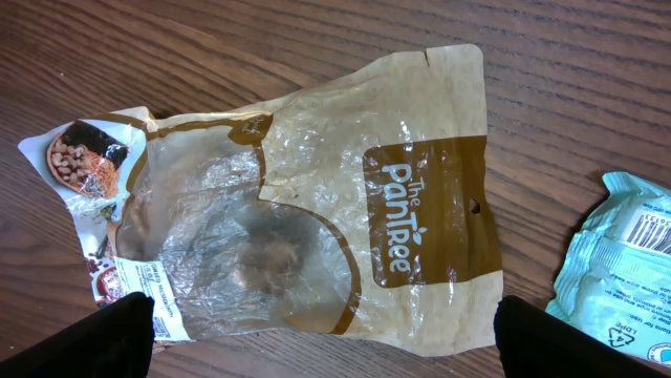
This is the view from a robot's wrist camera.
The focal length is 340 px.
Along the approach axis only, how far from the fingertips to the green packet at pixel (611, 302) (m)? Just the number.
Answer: 0.043
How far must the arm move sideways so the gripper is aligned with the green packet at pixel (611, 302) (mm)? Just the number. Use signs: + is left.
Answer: -123
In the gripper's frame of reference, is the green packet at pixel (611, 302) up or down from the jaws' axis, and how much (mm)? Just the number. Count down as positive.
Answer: 37
